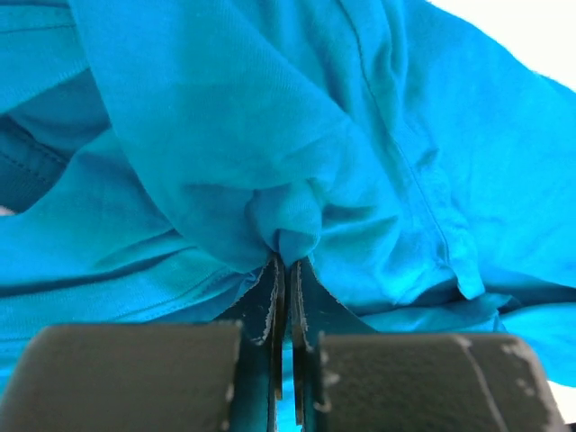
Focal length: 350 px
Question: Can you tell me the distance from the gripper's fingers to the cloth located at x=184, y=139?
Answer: 6.5 cm.

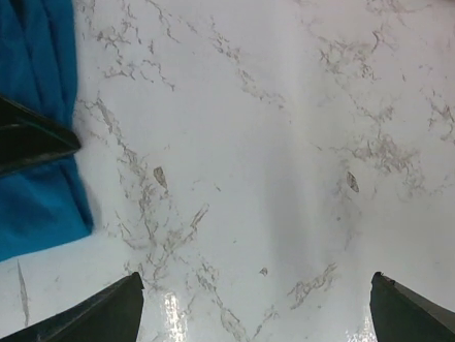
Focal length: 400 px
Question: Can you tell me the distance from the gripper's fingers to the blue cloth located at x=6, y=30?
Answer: 26.5 cm.

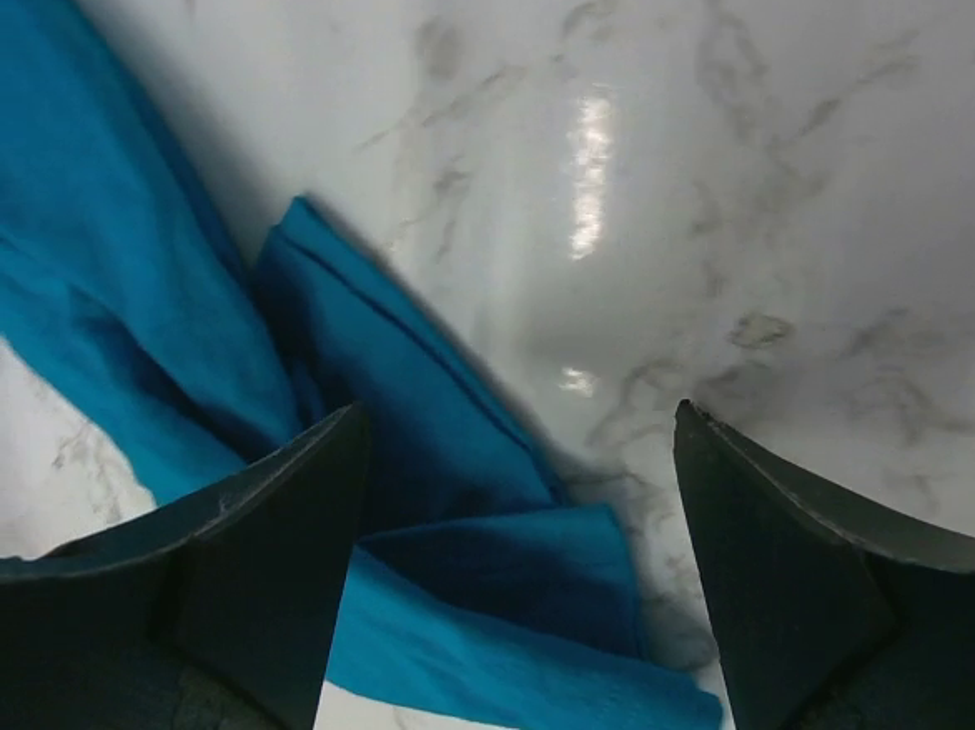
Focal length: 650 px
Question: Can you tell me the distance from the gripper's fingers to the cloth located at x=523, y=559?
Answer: 4.6 cm.

